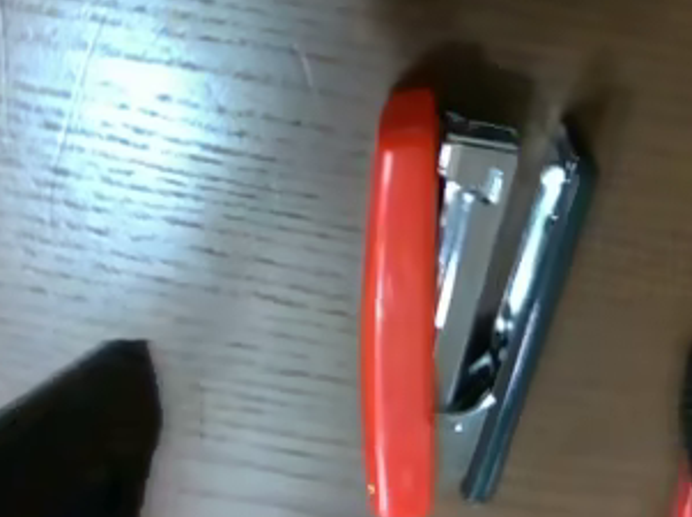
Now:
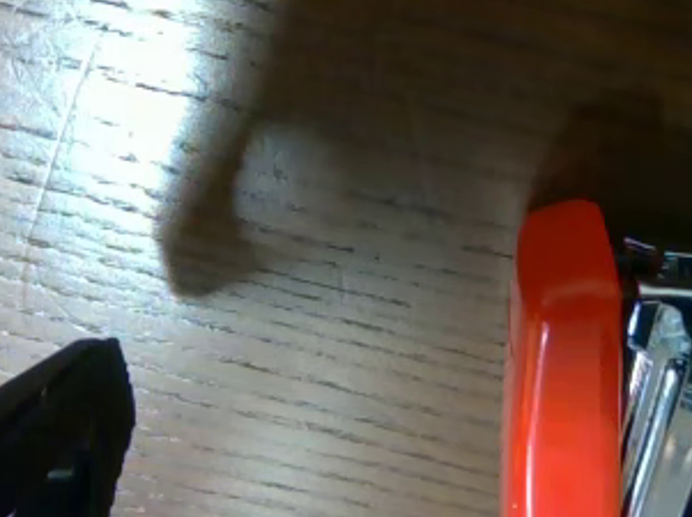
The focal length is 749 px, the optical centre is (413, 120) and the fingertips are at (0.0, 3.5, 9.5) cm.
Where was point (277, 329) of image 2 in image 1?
[229, 222]
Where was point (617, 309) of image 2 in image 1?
[432, 145]
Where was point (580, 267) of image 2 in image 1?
[410, 120]
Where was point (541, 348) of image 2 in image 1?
[386, 174]
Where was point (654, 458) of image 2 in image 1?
[459, 252]
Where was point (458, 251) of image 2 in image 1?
[344, 156]
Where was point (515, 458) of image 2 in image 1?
[370, 253]
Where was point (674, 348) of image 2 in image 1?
[470, 177]
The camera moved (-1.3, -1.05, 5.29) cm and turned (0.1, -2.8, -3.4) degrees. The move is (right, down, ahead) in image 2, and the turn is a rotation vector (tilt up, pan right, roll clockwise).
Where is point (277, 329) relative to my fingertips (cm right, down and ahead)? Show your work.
Same point in image 1: (229, 222)
Lens distortion: small
Corrected for the turn = (229, 222) rotated by (-0.1, 2.8, 3.4) degrees = (262, 212)
Shift in y = 212 − 329 = -117 px
Pixels from centre = 212 − 120 = 92 px
Depth = (focal length × move down − pixels from centre × move ahead) ÷ shift = (749 × (-1.05) − 92 × 5.29) ÷ (-117) = (-786.45 − 486.68) ÷ (-117) = -1273.13 ÷ (-117) = 10.9 cm
Right of the camera = (x − centre x) × depth ÷ focal length = (277 − 413) × 10.9 ÷ 749 = -2.0 cm
Down from the camera = (y − centre y) × depth ÷ focal length = (329 − 120) × 10.9 ÷ 749 = 3.0 cm
Offset = (right, down, depth) − fingertips = (-2.0, 3.0, 10.9) − (0.0, 3.5, 9.5) = (-2.0, -0.5, 1.4) cm
Between the fingers? maybe
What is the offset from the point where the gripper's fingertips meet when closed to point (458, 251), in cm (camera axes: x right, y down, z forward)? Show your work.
Same point in image 1: (344, 156)
Lens distortion: small
Corrected for the turn = (344, 156) rotated by (-0.1, 2.8, 3.4) degrees = (379, 154)
Shift in y = 154 − 251 = -97 px
Pixels from centre = 154 − 120 = 34 px
Depth = (focal length × move down − pixels from centre × move ahead) ÷ shift = (749 × (-1.05) − 34 × 5.29) ÷ (-97) = (-786.45 − 179.86) ÷ (-97) = -966.31 ÷ (-97) = 10.0 cm
Right of the camera = (x − centre x) × depth ÷ focal length = (458 − 413) × 10.0 ÷ 749 = 0.6 cm
Down from the camera = (y − centre y) × depth ÷ focal length = (251 − 120) × 10.0 ÷ 749 = 1.7 cm
Offset = (right, down, depth) − fingertips = (0.6, 1.7, 10.0) − (0.0, 3.5, 9.5) = (0.6, -1.8, 0.5) cm
Between the fingers? maybe
